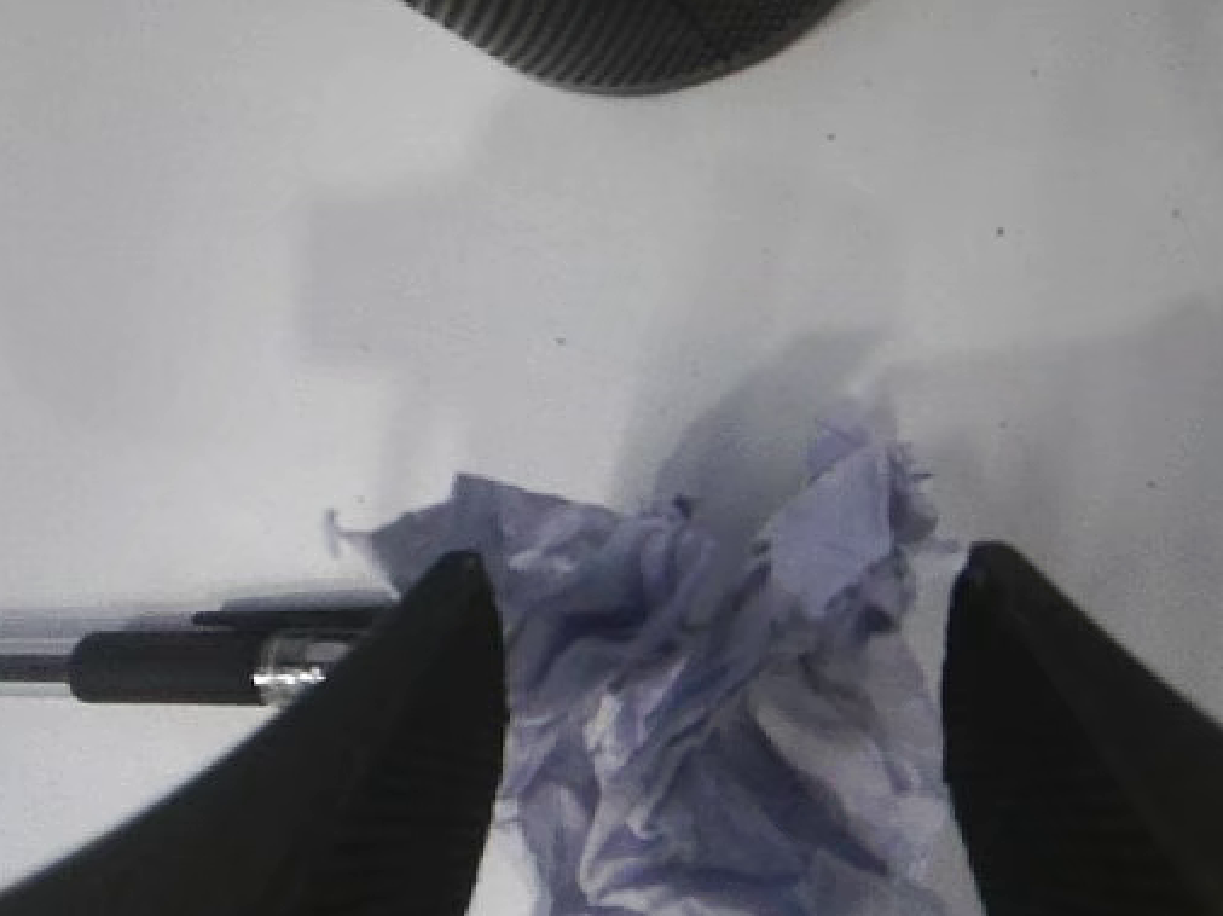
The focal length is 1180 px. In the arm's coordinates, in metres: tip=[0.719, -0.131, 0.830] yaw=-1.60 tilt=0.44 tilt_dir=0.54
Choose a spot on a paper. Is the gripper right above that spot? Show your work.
Paper: pixel (721, 769)
Going straight down, the gripper lands at: (780, 501)
Error right in the image ≈ -0.002 m
Error up in the image ≈ -0.026 m
Image right, in the arm's axes = (cos(yaw), sin(yaw)) = (cos(-1.60), sin(-1.60)) = (-0.029, -1.000)
Image up, in the arm's axes = (-sin(yaw), cos(yaw)) = (1.000, -0.029)
Move = error right * image right + error up * image up = -0.002 * (-0.029, -1.000) + (-0.026) * (1.000, -0.029) = (-0.026, 0.003) m
Target = tip + move = (0.719, -0.131) + (-0.026, 0.003) = (0.693, -0.128) m
Distance to move = sqrt((-0.026)^2 + 0.003^2) = 0.026 m
Lined up (within 0.02 m)? 0.026 >= 0.02, so no
